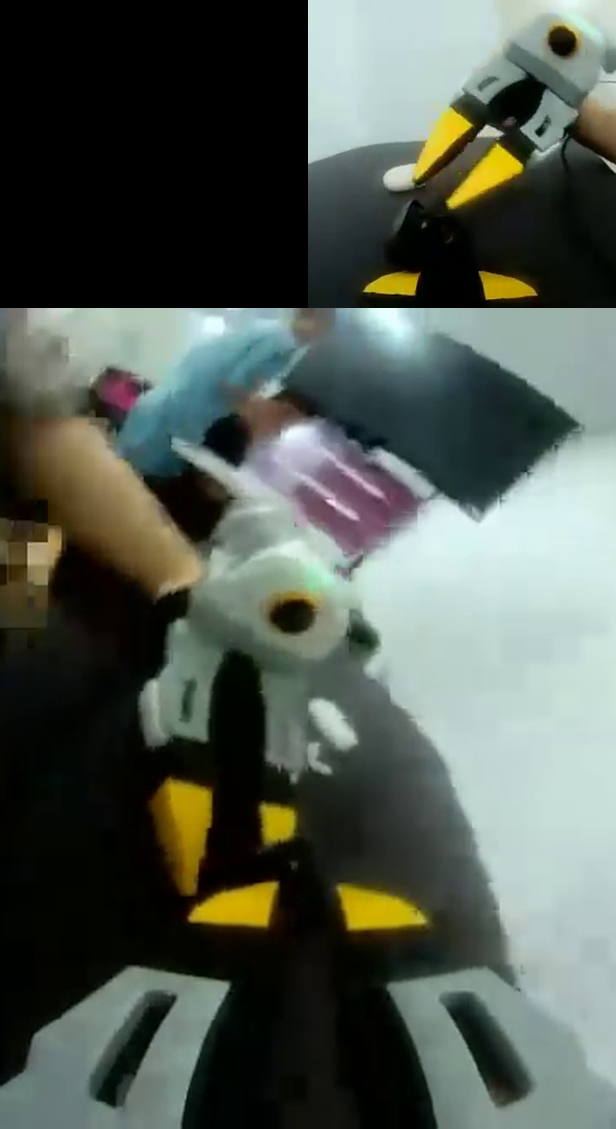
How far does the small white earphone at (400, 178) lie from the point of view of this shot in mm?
287 mm
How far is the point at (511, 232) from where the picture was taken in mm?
178 mm
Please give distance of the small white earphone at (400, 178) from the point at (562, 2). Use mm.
611 mm
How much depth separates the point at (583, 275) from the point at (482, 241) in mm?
55 mm
